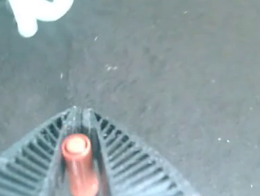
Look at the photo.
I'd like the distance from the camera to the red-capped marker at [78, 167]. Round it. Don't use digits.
eleven centimetres
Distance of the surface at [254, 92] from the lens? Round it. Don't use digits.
twenty-five centimetres
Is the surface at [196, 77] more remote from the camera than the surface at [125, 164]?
yes
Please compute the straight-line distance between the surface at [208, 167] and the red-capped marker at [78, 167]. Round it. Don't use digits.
fourteen centimetres
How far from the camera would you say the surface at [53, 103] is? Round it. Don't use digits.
twenty-one centimetres
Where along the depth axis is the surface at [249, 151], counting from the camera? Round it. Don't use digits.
twenty-four centimetres
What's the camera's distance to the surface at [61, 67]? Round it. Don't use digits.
twenty-one centimetres
